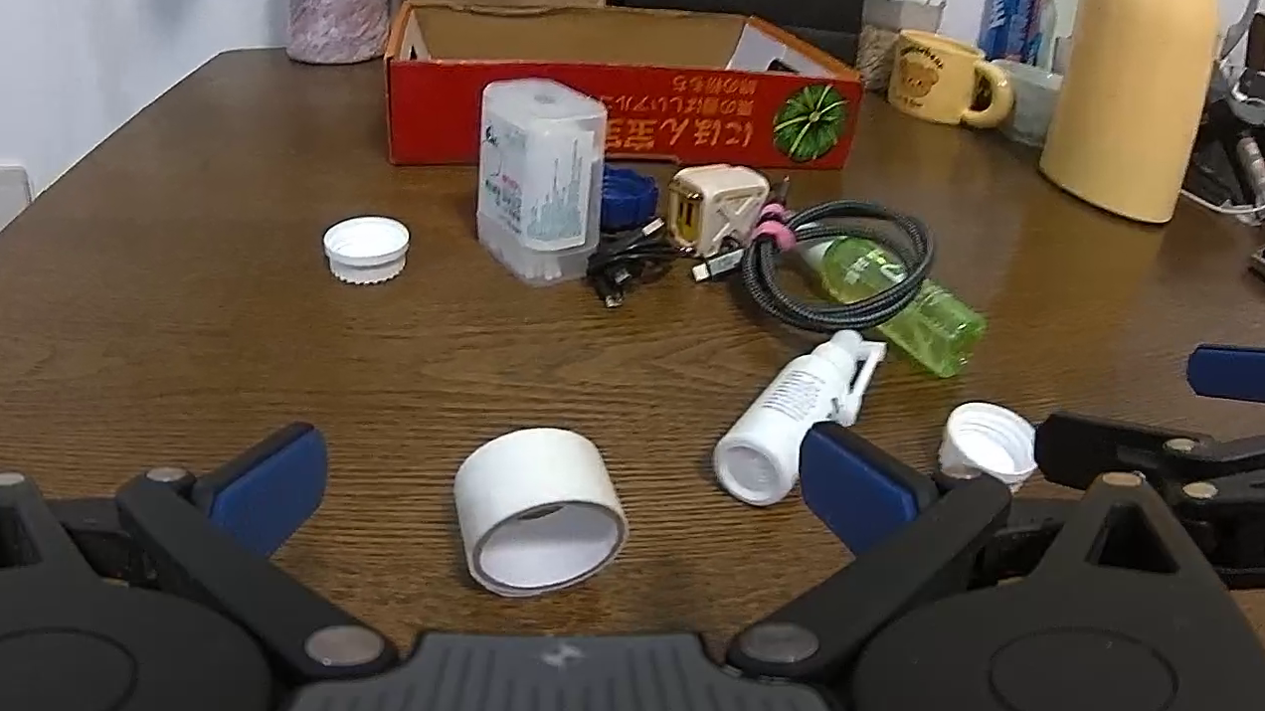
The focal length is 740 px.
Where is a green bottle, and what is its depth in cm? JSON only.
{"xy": [936, 329], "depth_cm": 29.0}
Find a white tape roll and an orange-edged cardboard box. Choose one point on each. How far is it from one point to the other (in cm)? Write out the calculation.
White tape roll: at (549, 540), depth ≈ 19.8 cm
Orange-edged cardboard box: at (693, 87), depth ≈ 47.0 cm
Difference across the image ≈ 20.6 cm
Depth difference = 47.0 − 19.8 = 27.2 cm
Distance = √(difference across the image² + depth difference²) = √(20.6² + 27.2²) = 34.1 cm
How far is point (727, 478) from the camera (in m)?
0.233
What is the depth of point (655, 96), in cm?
46.9
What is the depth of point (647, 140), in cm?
48.6
